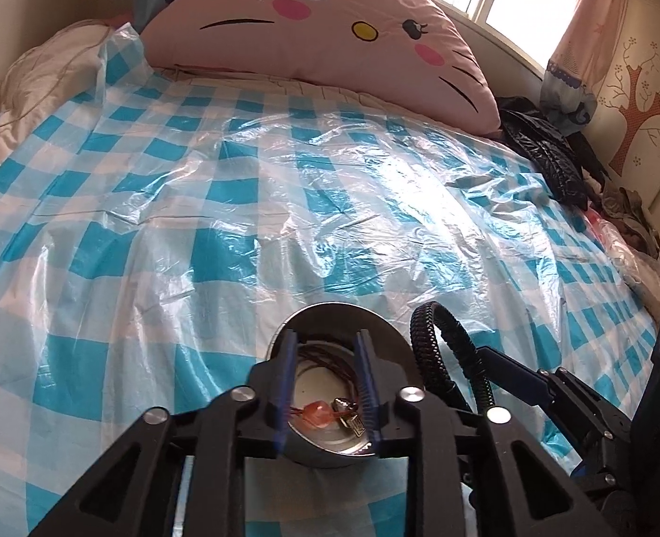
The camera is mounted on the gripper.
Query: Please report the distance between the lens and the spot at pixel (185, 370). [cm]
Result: roughly 15.5 cm
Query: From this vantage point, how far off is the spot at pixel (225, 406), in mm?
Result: roughly 72 mm
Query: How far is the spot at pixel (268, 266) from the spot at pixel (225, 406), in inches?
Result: roughly 6.6 in
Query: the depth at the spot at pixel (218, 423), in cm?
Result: roughly 6.4 cm
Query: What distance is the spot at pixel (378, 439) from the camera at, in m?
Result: roughly 0.068 m
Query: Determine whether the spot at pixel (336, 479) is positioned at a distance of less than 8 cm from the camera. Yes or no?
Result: no
